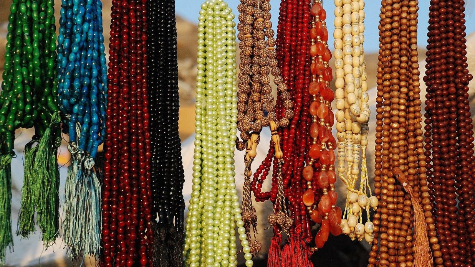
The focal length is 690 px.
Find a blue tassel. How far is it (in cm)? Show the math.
Pixel: (81, 206)
Opposite edges: (73, 142), (84, 256)
Apparent span = √((84 - 73)² + (256 - 142)²) = 115 px
Physical span ≈ 8.4 cm
Distance from the camera = focal length · physical span / apparent span = 690 · 8.4 / 115 = 50.4 cm
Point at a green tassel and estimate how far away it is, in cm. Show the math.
Pixel: (42, 185)
Opposite edges: (43, 243), (55, 112)
Apparent span = √((55 - 43)² + (243 - 112)²) = 132 px
Physical span ≈ 9.4 cm
Distance from the camera = focal length · physical span / apparent span = 690 · 9.4 / 132 = 49.1 cm
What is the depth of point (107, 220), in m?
0.50
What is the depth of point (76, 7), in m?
0.51
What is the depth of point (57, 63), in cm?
51.0
